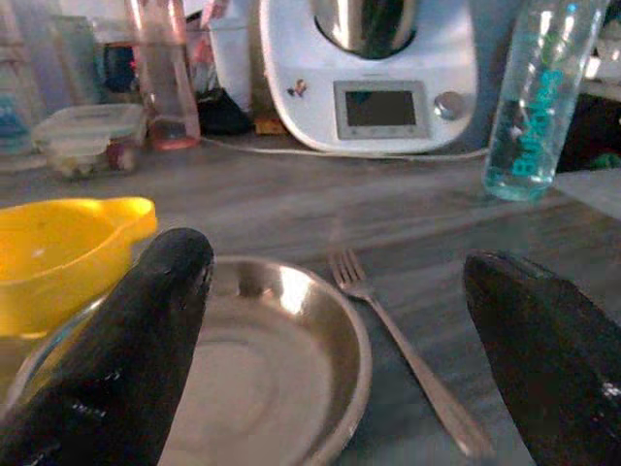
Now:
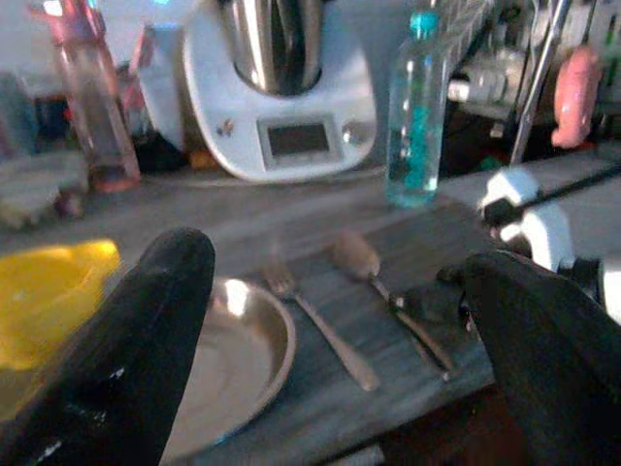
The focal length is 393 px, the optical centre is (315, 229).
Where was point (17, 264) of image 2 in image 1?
[42, 214]
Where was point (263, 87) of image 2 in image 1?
[345, 45]
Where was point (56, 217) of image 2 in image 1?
[108, 171]
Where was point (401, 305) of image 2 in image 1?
hidden
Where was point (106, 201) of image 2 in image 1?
[162, 159]
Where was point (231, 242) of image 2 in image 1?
[292, 218]
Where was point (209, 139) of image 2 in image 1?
[278, 100]
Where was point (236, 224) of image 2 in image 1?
[299, 199]
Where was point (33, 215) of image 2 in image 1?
[83, 164]
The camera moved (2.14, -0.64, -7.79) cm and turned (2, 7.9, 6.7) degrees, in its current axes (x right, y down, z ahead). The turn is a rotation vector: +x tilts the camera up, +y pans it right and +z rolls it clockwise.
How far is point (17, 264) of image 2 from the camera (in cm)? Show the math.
Same point in image 1: (42, 214)
Lens distortion: small
Without the rotation = (42, 214) rotated by (-2, -7.9, -6.7) degrees = (-47, 266)
Shift in x = -47 - 17 = -64 px
Pixels from centre = -47 - 315 = -362 px
Depth = (focal length * move right - pixels from centre * move ahead) / shift = (393 * 2.14 - (-362) * (-7.79)) / (-64) = (841.02 - 2819.98) / (-64) = -1978.96 / (-64) = 30.9 cm
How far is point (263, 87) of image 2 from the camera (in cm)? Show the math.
Same point in image 1: (345, 45)
Lens distortion: small
Without the rotation = (345, 45) rotated by (-2, -7.9, -6.7) degrees = (270, 62)
Shift in y = 62 - 87 = -25 px
Pixels from centre = 62 - 229 = -167 px
Depth = (focal length * move down - pixels from centre * move ahead) / shift = (393 * (-0.64) - (-167) * (-7.79)) / (-25) = (-251.52 - 1300.93) / (-25) = -1552.45 / (-25) = 62.1 cm
